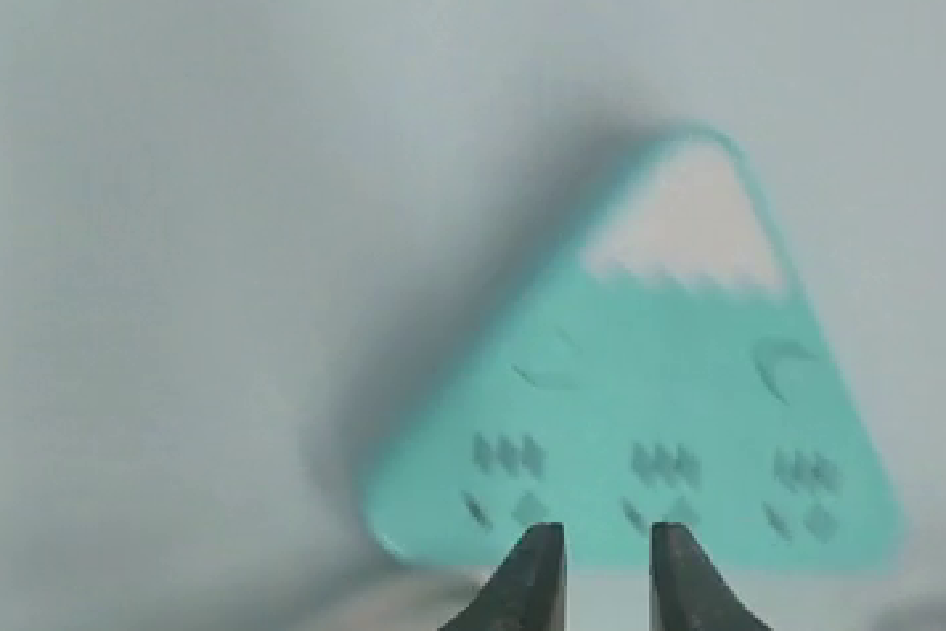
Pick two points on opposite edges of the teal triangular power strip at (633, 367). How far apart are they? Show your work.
True size ~ 10.6 cm
Endpoints: (631, 563), (636, 160)
Apparent size = sqrt((636 - 631)**2 + (563 - 160)**2) = 403 px
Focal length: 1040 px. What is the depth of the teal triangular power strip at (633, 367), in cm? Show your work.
Depth = focal length * true size / apparent size = 1040 * 10.6 / 403 = 27.4 cm
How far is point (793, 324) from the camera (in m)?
0.286
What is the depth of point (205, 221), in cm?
27.1
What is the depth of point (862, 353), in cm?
33.9
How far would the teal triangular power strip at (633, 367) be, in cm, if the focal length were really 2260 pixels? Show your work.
Depth = focal length * true size / apparent size = 2260 * 10.6 / 403 = 59.4 cm
